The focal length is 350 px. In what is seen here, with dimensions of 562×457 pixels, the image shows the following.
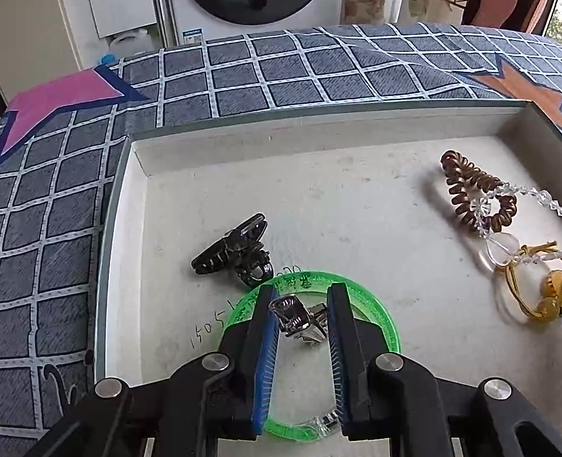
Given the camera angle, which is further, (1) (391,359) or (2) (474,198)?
(2) (474,198)

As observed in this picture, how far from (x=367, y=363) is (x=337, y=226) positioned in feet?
0.36

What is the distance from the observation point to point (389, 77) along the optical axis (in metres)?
0.27

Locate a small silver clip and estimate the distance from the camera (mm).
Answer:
[297, 318], 125 mm

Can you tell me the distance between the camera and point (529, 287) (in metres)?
0.16

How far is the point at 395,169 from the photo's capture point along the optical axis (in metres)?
0.21

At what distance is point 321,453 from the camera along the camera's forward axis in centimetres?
12.3

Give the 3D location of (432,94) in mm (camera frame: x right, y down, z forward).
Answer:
(127, -112, 263)

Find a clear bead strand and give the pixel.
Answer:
[546, 199]

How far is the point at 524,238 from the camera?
178 millimetres

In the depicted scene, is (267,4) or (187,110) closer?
(187,110)

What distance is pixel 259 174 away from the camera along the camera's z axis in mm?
209

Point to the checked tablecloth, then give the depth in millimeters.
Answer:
(33, 214), 202 millimeters

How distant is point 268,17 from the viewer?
103.3cm

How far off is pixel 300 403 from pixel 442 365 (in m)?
0.07

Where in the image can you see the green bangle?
(381, 315)

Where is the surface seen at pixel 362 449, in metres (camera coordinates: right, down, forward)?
(0.032, 0.092, 0.123)

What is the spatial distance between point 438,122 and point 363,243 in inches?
4.25

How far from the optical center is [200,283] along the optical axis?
0.17m

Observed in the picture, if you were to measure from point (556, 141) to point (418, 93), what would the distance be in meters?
0.12

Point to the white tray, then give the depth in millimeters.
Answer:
(117, 214), 162 millimeters
